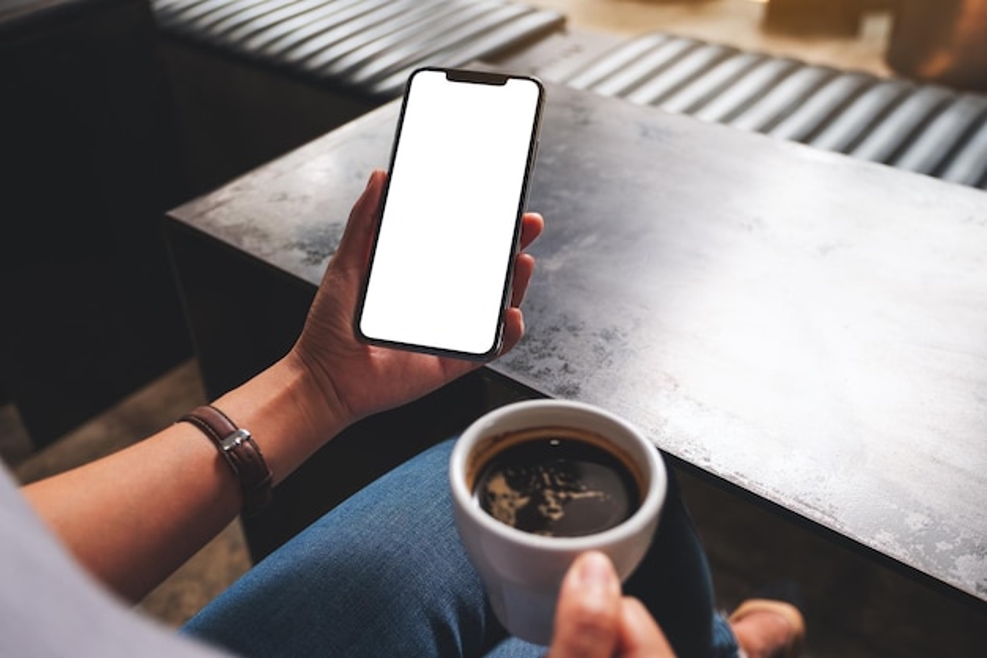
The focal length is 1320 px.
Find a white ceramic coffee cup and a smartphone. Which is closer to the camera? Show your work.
White ceramic coffee cup: pixel (532, 554), depth ≈ 48.2 cm
Smartphone: pixel (451, 213), depth ≈ 68.0 cm
Depths: 48.2 < 68.0
Closer: white ceramic coffee cup
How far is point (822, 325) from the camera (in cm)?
68.2
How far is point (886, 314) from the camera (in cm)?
68.7
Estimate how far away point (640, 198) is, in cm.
79.1
